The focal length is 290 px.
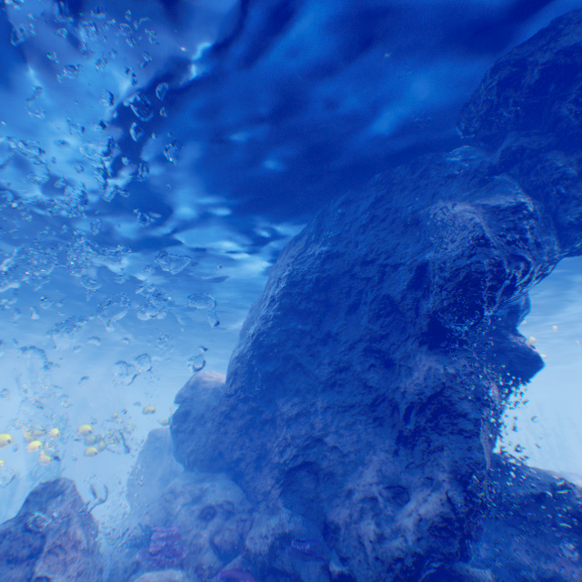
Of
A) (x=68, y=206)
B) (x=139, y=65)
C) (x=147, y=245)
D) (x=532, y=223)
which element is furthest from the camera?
(x=147, y=245)

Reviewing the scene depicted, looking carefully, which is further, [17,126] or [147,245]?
[147,245]

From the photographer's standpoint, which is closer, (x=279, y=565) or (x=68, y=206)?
(x=279, y=565)

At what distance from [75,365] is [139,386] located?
15.9 metres

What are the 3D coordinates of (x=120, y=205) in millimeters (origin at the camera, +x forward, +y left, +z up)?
(9320, 5461, 2723)

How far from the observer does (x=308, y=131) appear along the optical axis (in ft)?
23.4

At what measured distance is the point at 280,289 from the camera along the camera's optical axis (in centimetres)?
958

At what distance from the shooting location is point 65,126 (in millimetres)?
6891

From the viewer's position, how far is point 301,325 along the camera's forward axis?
30.6 feet

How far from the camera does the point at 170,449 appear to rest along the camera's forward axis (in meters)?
15.1

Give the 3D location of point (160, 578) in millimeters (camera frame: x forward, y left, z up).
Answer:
(6219, 2789, -6151)

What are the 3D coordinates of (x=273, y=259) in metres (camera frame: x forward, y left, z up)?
(12.47, 0.76, 1.34)

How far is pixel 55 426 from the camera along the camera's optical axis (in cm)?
2017

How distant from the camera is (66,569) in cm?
631

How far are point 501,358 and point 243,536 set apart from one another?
824cm

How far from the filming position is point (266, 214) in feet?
32.3

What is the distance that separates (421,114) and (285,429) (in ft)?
29.6

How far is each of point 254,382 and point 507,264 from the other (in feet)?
25.6

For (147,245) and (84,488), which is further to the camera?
(84,488)

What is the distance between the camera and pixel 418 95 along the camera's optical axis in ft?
21.0

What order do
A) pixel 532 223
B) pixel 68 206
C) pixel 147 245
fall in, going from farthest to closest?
pixel 147 245 > pixel 68 206 > pixel 532 223

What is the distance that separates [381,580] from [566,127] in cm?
931

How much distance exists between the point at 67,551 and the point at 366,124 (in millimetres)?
12012
